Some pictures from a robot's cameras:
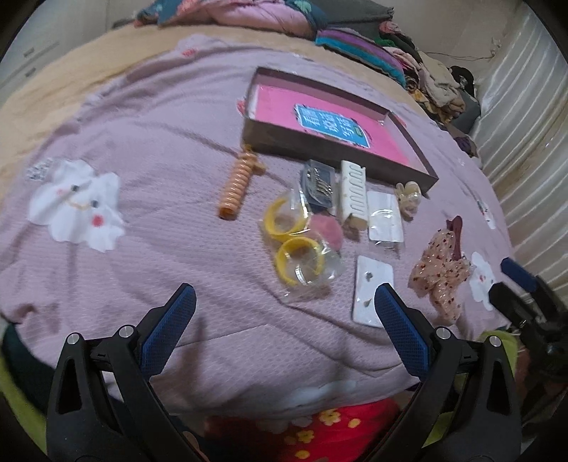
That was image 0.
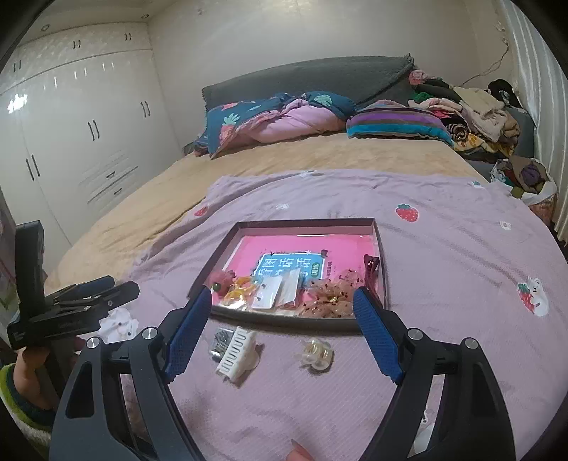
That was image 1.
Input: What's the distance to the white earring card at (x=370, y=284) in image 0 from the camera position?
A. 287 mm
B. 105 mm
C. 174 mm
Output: C. 174 mm
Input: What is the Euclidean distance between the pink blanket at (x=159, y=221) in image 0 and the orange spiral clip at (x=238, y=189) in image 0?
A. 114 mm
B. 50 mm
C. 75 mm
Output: C. 75 mm
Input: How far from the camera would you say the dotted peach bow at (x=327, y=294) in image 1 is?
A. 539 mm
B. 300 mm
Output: B. 300 mm
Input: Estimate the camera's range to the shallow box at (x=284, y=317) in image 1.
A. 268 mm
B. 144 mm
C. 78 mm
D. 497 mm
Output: A. 268 mm
